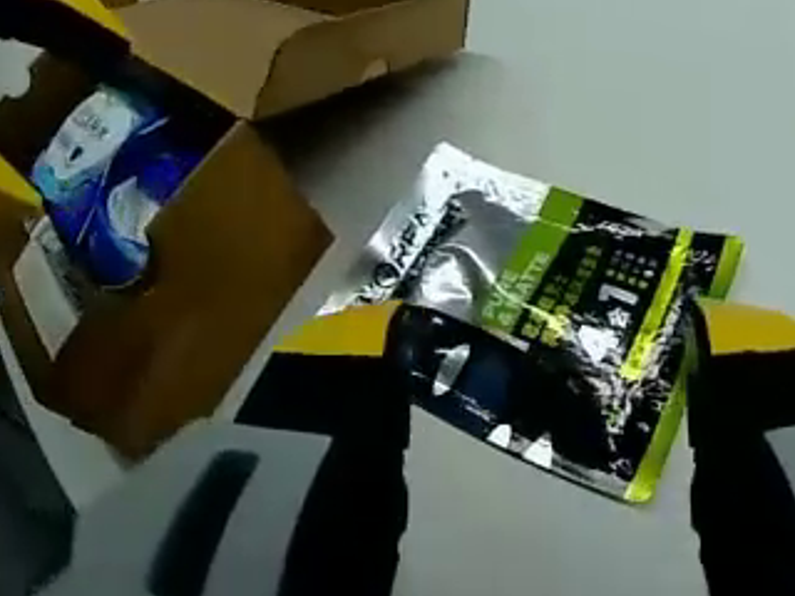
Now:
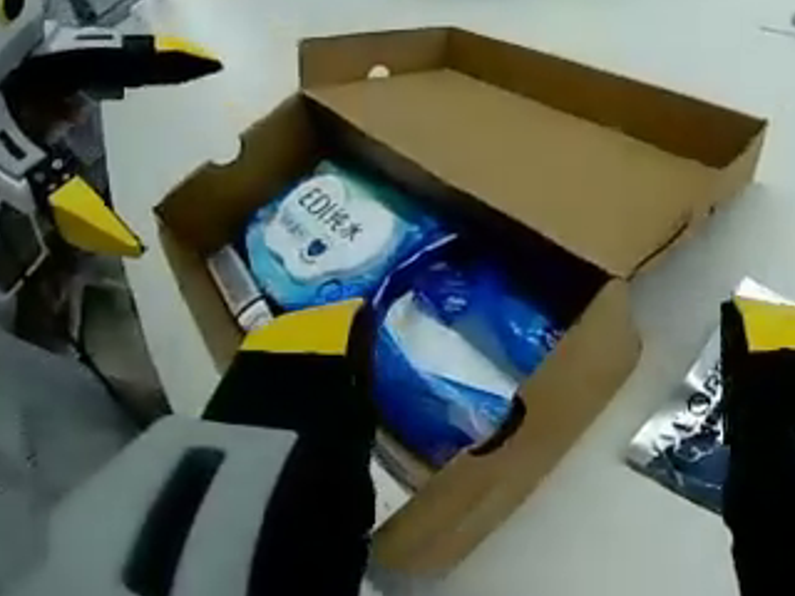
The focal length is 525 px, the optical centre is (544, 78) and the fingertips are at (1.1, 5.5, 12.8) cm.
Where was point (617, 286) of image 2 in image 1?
[243, 128]
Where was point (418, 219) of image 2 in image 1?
[145, 111]
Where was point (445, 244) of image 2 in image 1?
[159, 128]
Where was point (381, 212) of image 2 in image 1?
[125, 112]
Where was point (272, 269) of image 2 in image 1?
[46, 180]
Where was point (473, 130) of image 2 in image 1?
[203, 28]
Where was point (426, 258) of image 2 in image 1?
[145, 143]
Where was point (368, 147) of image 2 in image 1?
[116, 54]
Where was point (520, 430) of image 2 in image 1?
[163, 276]
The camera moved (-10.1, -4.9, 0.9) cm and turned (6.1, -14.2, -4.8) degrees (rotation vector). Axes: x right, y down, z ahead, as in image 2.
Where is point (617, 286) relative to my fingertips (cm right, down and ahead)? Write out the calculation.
Match in image 1: (243, 128)
Lens distortion: too large to triangulate
Depth by eye ≈ 19.1 cm
Right of the camera ≈ 2.8 cm
Down from the camera ≈ 8.1 cm
Offset = (right, down, depth) - fingertips = (2.8, 8.1, 19.1) - (1.1, 5.5, 12.8) = (1.7, 2.6, 6.3) cm
If I closed now, would that point be between the fingertips? no
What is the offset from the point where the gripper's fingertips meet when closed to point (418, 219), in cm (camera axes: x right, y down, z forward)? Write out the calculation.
Match in image 1: (145, 111)
Lens distortion: too large to triangulate
Depth by eye ≈ 28.9 cm
Right of the camera ≈ -7.3 cm
Down from the camera ≈ 8.2 cm
Offset = (right, down, depth) - fingertips = (-7.3, 8.2, 28.9) - (1.1, 5.5, 12.8) = (-8.4, 2.7, 16.1) cm
If I closed now, would that point be between the fingertips? no
